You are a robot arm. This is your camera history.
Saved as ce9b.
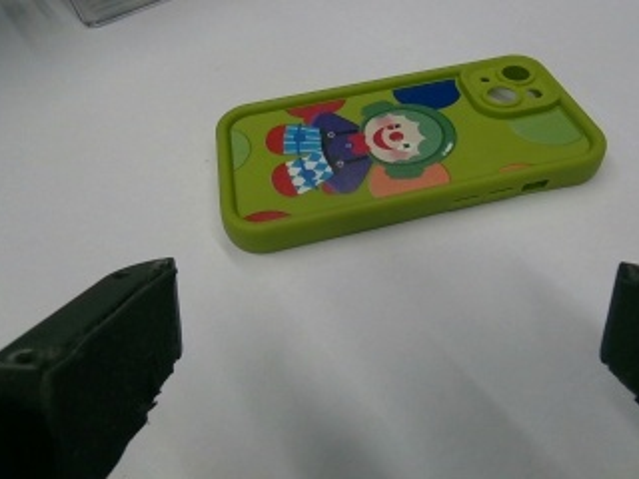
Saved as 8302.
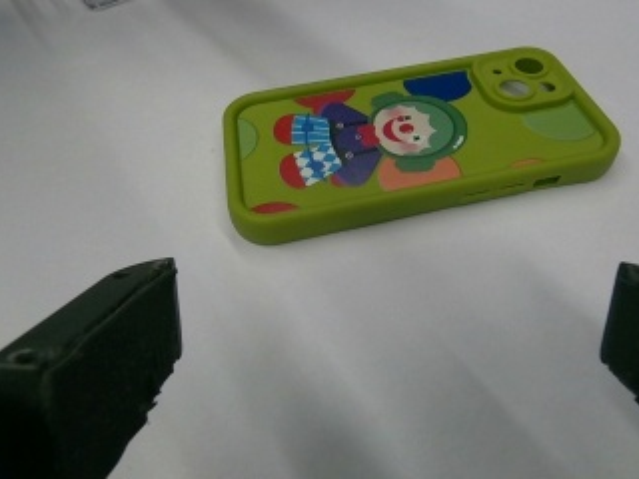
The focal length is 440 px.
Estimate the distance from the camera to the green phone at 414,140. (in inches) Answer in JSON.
{"estimate_in": 6.6}
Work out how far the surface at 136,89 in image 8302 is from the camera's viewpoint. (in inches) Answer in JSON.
{"estimate_in": 9.0}
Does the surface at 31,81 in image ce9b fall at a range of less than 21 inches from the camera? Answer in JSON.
{"estimate": true}
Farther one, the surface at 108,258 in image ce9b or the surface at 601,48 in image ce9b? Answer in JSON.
{"estimate": "surface at 601,48 in image ce9b"}
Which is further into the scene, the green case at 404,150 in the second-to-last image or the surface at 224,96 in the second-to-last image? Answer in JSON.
{"estimate": "surface at 224,96 in the second-to-last image"}
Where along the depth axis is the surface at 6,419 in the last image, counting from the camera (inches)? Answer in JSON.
{"estimate_in": 2.2}
